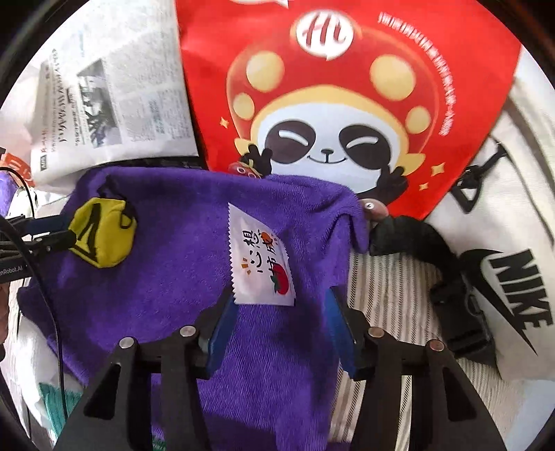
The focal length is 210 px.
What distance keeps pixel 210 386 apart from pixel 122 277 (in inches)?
4.91

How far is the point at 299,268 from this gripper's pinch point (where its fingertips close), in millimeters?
39

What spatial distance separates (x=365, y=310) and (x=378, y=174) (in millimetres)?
109

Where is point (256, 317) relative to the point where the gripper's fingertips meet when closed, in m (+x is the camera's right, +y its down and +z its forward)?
(-0.020, 0.023, 0.018)

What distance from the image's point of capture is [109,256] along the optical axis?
14.8cm

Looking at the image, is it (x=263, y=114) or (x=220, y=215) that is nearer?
(x=263, y=114)

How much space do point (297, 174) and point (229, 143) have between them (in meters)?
0.063

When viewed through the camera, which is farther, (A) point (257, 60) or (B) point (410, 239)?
(B) point (410, 239)

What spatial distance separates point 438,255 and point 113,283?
308 mm

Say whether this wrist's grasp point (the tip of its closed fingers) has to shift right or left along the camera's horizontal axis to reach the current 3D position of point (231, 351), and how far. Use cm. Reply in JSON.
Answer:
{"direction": "left", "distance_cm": 3.7}

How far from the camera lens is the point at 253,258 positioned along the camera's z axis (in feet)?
0.425

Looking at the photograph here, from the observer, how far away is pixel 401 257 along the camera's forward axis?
0.181m

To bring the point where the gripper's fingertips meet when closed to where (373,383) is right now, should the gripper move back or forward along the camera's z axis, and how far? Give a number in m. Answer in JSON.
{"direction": "back", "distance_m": 0.078}

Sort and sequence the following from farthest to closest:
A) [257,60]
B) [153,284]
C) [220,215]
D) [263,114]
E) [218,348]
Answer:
1. [220,215]
2. [153,284]
3. [263,114]
4. [257,60]
5. [218,348]

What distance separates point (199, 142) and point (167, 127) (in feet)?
0.113

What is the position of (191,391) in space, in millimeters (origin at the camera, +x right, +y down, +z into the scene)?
(-27, 47, 47)

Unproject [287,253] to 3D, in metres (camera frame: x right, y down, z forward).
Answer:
(0.004, 0.014, 0.169)

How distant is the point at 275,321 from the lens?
5.74 inches

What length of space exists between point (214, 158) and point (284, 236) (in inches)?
3.77

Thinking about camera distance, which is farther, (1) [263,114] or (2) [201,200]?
(2) [201,200]

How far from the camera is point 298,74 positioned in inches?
4.09

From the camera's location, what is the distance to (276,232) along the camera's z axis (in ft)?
0.587

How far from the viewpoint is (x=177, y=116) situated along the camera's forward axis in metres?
0.145

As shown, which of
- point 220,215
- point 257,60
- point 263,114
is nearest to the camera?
point 257,60

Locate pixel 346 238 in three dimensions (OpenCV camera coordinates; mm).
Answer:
(46, 2, 148)

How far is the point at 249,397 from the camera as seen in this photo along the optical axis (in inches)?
4.62

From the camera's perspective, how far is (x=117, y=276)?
0.155 m
